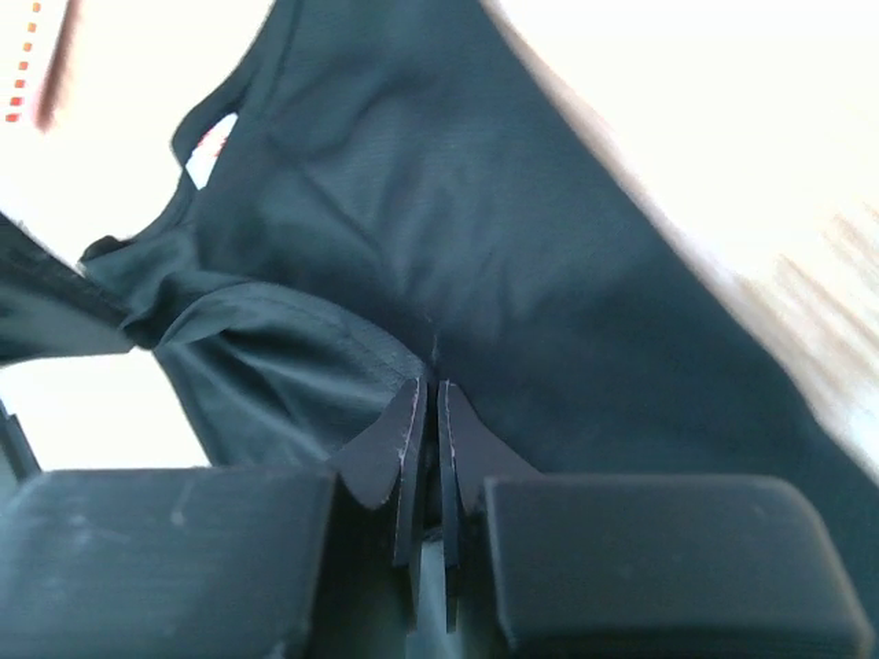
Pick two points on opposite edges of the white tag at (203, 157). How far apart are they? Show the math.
Real size ≈ 2.8 cm
Edges: (193, 180), (222, 118)
Apparent size = √((222 − 193)² + (180 − 118)²) = 68 px
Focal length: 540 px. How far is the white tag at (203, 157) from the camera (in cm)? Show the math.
Distance from the camera = focal length × real size ÷ apparent size = 540 × 2.8 ÷ 68 = 22.2 cm
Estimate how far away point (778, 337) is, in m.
0.128
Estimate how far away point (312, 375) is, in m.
0.193
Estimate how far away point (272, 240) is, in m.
0.205
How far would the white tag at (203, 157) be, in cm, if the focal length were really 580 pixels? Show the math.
Distance from the camera = focal length × real size ÷ apparent size = 580 × 2.8 ÷ 68 = 23.9 cm
